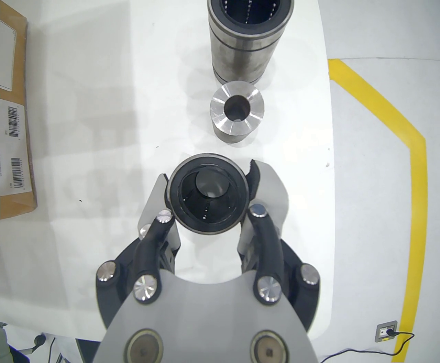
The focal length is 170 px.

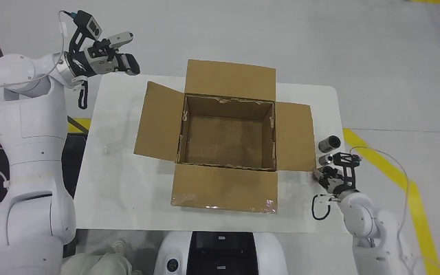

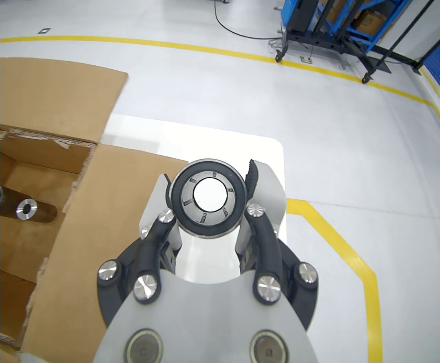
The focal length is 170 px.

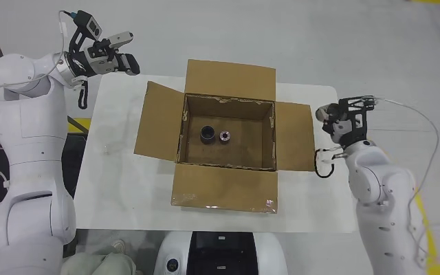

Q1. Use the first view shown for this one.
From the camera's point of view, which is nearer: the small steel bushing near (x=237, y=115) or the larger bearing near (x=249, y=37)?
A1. the larger bearing

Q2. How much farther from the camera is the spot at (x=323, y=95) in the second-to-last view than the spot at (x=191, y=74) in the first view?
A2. 1289 millimeters

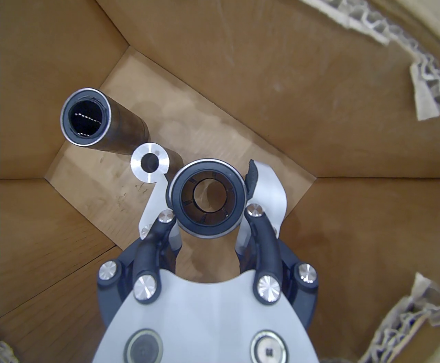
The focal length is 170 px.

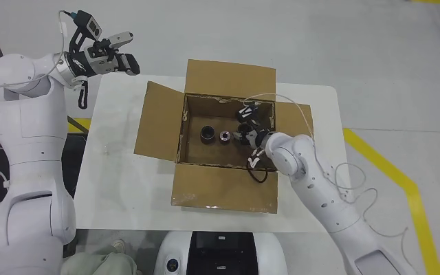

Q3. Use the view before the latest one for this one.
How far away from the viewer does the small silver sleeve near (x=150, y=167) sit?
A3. 160 millimeters

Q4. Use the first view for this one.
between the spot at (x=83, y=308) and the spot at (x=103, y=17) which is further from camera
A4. the spot at (x=83, y=308)

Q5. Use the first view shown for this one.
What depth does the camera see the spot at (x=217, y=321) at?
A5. 50 millimeters

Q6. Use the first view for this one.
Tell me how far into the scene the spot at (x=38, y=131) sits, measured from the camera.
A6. 175 millimeters

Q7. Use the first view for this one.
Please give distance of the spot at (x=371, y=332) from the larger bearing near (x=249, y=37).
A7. 1381 millimeters

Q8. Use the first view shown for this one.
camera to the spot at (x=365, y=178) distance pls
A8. 703 millimeters

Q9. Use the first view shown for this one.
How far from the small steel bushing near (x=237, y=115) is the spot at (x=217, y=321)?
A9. 114 millimeters

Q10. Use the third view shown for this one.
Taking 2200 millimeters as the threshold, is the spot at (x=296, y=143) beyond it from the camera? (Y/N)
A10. N

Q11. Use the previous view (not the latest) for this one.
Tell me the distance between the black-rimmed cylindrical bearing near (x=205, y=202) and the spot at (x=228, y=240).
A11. 52 millimeters

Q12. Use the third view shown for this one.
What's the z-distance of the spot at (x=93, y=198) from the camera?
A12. 180 millimeters

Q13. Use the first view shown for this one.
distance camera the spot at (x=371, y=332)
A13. 730 millimeters

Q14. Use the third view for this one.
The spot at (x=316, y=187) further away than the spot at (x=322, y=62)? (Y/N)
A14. N

